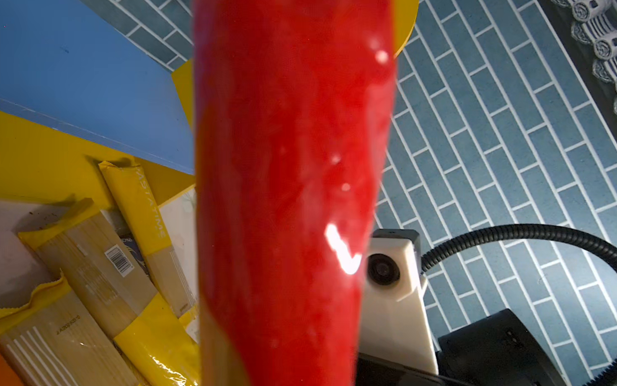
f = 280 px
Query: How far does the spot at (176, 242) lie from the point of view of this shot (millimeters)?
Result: Approximately 531 mm.
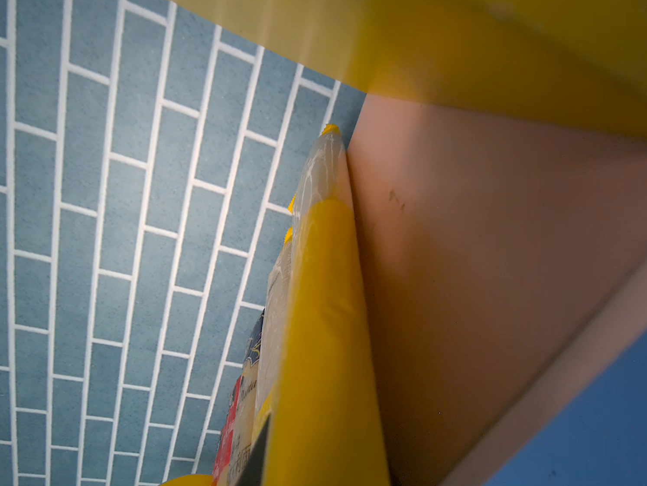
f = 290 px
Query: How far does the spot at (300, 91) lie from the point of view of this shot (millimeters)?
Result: Approximately 312 mm.
